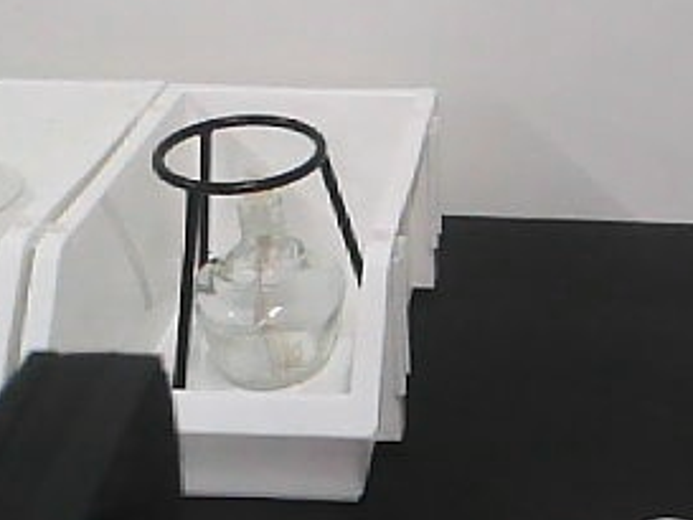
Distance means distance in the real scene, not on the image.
The direct distance between the spot at pixel <374, 191> and the spot at pixel <663, 171> works out to 20.0 cm.
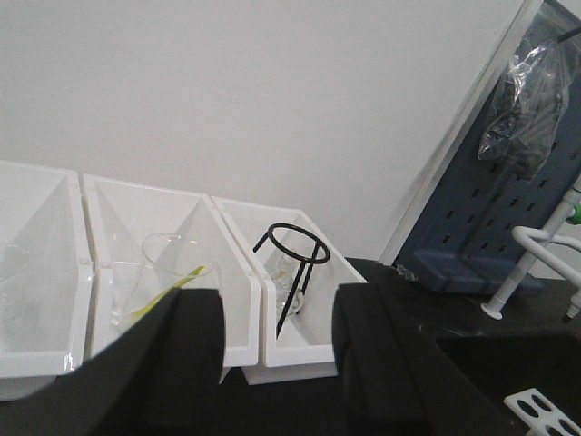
The direct distance between the spot at pixel <135, 61> and the spot at pixel <26, 254> works out to 25.5 cm.
